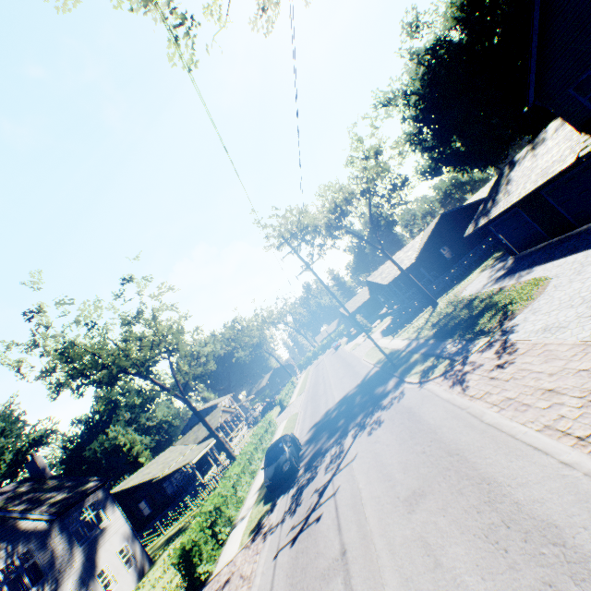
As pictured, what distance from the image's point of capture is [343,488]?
11.0m

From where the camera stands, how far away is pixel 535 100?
14352 mm

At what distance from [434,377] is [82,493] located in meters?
25.3

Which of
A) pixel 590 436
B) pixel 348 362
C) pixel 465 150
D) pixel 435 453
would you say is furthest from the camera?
pixel 465 150

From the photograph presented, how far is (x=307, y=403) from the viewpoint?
3341 centimetres

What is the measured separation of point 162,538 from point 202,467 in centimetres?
1606

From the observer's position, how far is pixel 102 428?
69312 mm

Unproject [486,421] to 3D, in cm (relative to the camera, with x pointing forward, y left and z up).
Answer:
(835, -539, -356)

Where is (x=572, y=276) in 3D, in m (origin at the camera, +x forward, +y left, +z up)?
(12.41, -11.61, 0.79)

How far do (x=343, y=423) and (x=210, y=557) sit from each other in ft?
29.6

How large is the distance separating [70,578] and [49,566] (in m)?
1.47

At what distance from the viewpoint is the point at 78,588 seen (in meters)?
17.3

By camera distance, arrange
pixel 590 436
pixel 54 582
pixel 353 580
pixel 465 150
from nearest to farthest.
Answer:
pixel 590 436 < pixel 353 580 < pixel 54 582 < pixel 465 150

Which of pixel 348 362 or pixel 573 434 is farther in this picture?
pixel 348 362

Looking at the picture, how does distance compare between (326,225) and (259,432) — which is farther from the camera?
(326,225)

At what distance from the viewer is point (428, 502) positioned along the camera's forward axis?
24.1ft

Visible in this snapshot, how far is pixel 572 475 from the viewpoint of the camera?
534cm

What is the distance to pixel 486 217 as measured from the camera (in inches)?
842

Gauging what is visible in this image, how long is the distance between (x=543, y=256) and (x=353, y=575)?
62.8 feet

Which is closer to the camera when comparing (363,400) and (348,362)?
(363,400)

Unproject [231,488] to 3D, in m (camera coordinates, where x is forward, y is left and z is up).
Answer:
(18.30, 3.97, -11.92)

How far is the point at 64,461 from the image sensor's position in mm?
67562

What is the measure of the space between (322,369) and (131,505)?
106 feet
